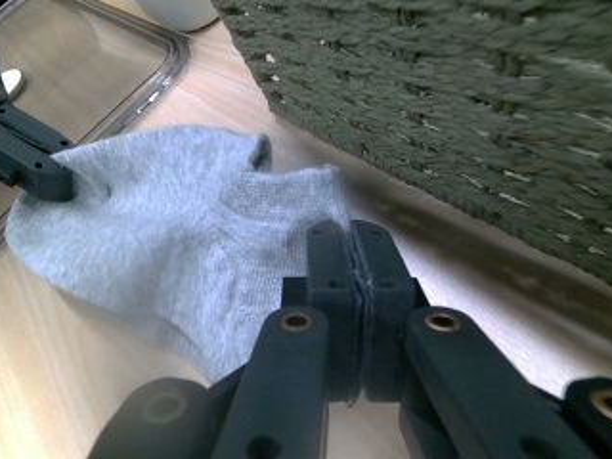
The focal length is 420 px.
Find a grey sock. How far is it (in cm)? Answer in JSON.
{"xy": [171, 245], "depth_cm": 15.9}
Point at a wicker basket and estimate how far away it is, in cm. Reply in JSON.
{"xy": [528, 104], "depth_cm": 9.1}
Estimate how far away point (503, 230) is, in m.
0.14
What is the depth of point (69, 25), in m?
0.34
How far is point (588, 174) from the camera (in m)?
0.09
